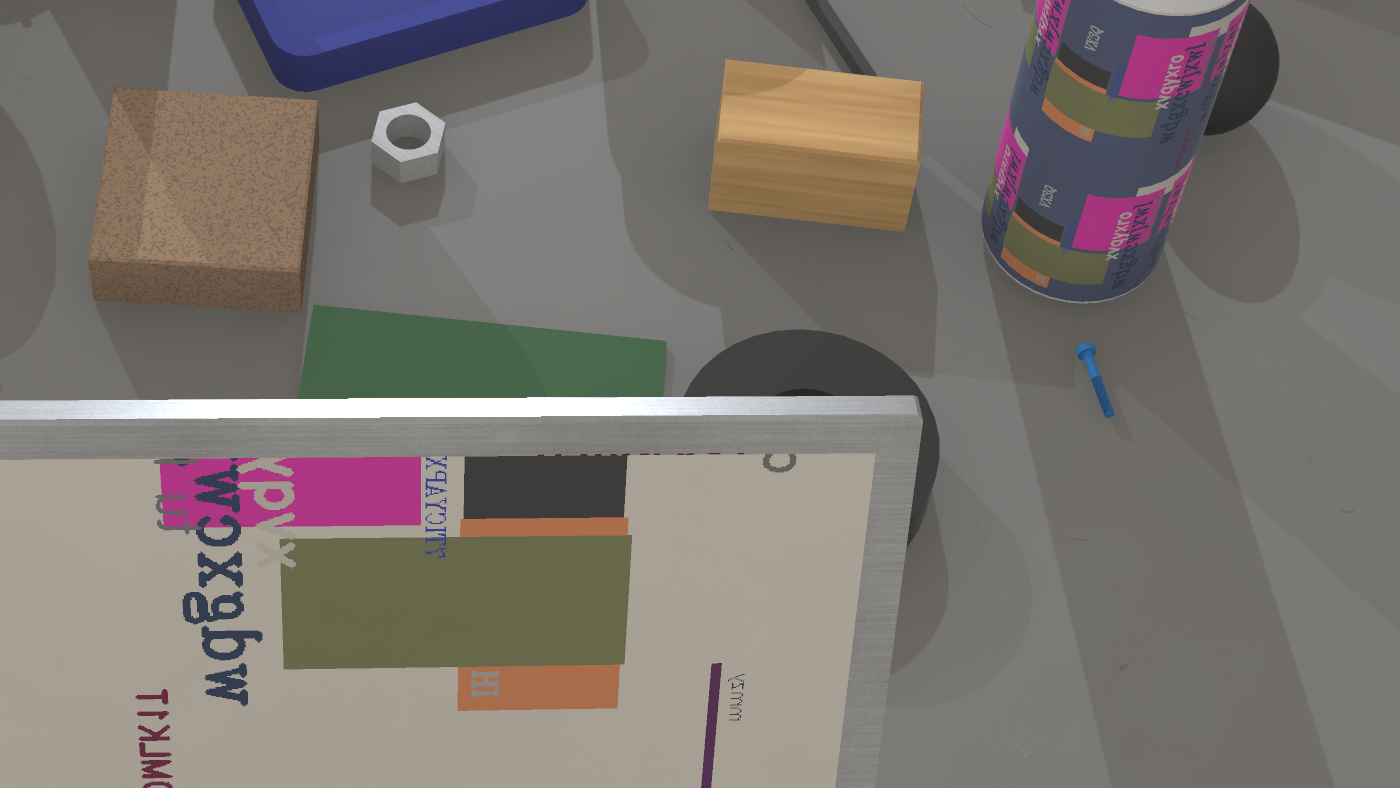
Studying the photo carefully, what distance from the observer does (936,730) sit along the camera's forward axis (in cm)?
80.3

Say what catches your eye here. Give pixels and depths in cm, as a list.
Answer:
- nut (408, 126): 89.2 cm
- bolt (1095, 376): 86.4 cm

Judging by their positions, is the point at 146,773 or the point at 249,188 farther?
the point at 249,188

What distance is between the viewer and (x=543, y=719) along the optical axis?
0.667 meters

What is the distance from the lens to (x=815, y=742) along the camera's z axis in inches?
26.69

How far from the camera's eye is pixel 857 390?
2.744ft

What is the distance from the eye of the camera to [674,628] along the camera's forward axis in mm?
653

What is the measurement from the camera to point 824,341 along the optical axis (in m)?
0.844

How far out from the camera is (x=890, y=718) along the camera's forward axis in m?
0.803

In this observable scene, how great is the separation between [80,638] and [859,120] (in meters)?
0.314

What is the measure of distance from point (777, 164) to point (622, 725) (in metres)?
0.245

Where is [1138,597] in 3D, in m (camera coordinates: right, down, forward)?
(0.118, 0.055, 0.830)

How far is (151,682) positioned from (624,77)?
32.0cm

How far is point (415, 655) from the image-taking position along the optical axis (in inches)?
25.66

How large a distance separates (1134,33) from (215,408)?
0.282 metres

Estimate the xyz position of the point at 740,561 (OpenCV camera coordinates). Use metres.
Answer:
(0.008, 0.035, 0.643)

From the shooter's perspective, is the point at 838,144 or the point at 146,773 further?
the point at 838,144

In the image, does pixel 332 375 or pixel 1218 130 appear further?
pixel 1218 130
